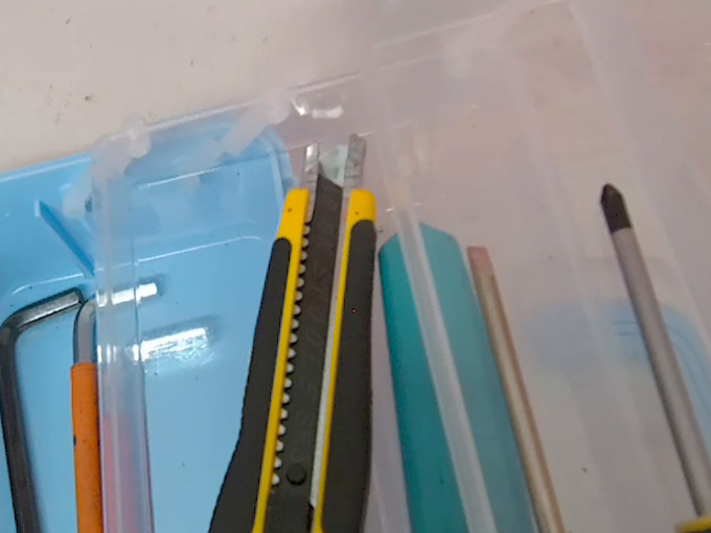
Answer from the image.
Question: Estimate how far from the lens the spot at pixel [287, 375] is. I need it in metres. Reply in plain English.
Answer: The spot at pixel [287, 375] is at a depth of 0.195 m.

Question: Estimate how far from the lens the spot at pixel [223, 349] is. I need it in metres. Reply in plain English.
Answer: The spot at pixel [223, 349] is at a depth of 0.291 m.

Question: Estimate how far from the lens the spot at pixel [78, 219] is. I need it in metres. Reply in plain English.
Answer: The spot at pixel [78, 219] is at a depth of 0.271 m.

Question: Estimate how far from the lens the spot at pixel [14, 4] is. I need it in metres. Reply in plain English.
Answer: The spot at pixel [14, 4] is at a depth of 0.387 m.

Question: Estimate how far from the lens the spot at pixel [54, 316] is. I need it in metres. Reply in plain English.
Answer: The spot at pixel [54, 316] is at a depth of 0.300 m.

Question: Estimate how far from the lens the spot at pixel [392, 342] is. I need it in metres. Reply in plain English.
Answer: The spot at pixel [392, 342] is at a depth of 0.204 m.

